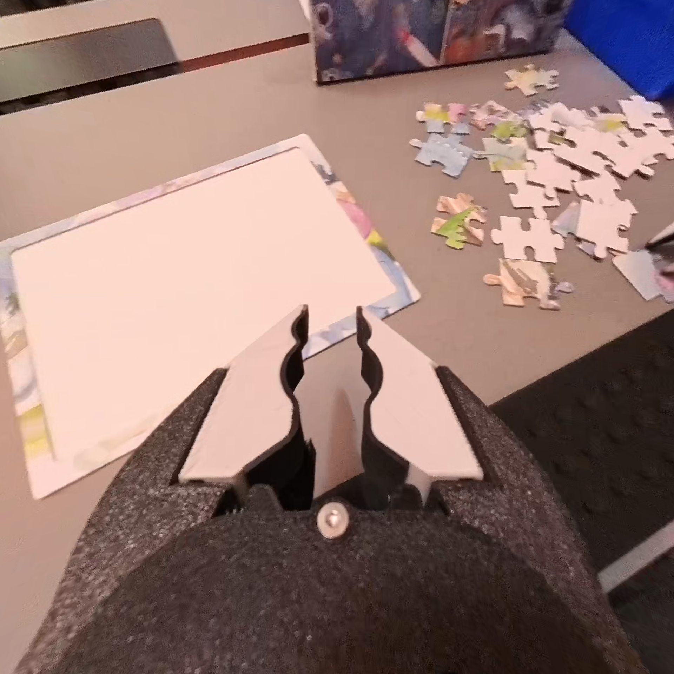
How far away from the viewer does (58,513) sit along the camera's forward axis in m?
0.180

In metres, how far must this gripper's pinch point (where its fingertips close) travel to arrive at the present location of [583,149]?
0.340

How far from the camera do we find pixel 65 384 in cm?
20.6

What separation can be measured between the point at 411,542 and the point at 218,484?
0.041 meters

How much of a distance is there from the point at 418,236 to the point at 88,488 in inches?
12.34

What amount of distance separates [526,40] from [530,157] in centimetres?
17.4

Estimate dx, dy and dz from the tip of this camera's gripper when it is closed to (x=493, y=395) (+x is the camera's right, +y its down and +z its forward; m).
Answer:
(0.117, 0.058, 0.060)

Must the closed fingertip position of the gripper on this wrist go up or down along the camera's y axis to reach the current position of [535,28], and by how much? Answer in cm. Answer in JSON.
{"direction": "up", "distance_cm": 34.4}

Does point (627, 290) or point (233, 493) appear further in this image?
point (627, 290)

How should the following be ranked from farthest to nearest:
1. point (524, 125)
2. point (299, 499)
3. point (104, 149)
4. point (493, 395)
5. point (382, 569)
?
point (524, 125), point (104, 149), point (493, 395), point (299, 499), point (382, 569)

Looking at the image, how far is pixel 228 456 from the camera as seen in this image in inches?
2.61

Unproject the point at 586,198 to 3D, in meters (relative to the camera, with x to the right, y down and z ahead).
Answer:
(0.244, -0.135, 0.276)

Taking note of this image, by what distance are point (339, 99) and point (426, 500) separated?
394 mm

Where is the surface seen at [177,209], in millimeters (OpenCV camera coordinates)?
(-147, -118, 261)

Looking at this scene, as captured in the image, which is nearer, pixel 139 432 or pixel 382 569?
pixel 382 569

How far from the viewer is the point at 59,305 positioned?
0.743ft

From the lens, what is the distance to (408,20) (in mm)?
298

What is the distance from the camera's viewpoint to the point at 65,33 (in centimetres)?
34.0

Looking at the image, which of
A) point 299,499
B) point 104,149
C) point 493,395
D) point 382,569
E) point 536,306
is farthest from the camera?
point 104,149

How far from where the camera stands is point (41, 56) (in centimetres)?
32.5

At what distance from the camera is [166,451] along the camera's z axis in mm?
67

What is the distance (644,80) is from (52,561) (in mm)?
693

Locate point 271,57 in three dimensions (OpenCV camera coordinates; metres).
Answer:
(-0.078, -0.333, 0.337)

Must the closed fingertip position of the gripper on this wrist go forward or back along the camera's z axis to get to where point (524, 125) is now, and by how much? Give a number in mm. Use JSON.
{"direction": "forward", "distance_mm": 157}

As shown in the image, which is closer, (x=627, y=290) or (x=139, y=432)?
(x=139, y=432)

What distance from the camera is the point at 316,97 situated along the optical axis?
1.038 feet

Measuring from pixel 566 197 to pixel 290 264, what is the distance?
0.910ft
